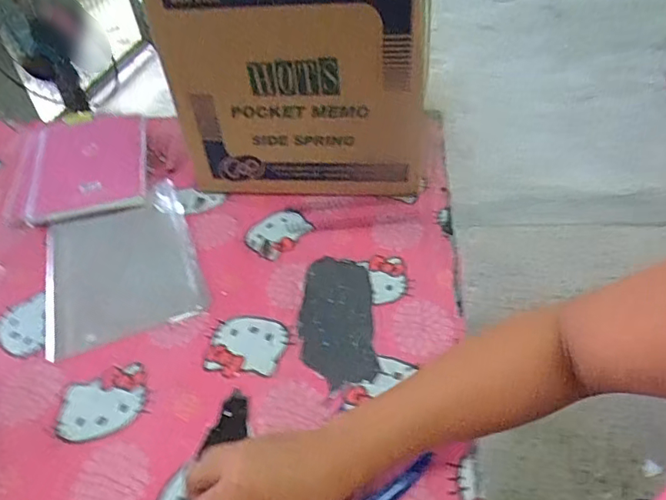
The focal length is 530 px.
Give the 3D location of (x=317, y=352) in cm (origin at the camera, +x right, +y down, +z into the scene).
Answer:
(-1.5, 10.0, 51.4)

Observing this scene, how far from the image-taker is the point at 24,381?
518 millimetres

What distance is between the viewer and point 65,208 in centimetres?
72.0

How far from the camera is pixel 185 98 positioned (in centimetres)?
63.4

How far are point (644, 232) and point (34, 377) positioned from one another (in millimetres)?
1926

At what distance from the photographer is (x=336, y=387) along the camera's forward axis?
0.484 meters

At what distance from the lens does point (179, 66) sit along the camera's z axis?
60.4 cm

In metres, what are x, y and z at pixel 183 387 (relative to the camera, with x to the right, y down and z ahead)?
(-0.142, 0.130, 0.499)

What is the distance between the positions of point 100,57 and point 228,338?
1.556 metres

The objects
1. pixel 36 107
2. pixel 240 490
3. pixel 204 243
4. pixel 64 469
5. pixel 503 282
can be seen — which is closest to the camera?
pixel 240 490

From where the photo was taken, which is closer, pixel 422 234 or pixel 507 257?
pixel 422 234

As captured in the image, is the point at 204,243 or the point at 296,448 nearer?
the point at 296,448

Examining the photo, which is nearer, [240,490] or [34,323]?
[240,490]

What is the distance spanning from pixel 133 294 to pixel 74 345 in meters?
0.082

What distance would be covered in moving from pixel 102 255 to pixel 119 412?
0.790 feet

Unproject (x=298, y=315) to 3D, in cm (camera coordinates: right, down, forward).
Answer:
(-3.6, 6.9, 55.0)

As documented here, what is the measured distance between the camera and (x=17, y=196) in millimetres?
738

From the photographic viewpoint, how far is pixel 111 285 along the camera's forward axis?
616mm

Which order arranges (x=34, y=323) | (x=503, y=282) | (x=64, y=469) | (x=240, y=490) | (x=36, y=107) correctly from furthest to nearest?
(x=36, y=107)
(x=503, y=282)
(x=34, y=323)
(x=64, y=469)
(x=240, y=490)

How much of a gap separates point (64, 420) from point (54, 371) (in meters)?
0.062

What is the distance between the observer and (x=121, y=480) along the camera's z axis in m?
0.437

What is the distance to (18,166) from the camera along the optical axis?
786 millimetres

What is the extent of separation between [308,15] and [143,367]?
0.397 meters
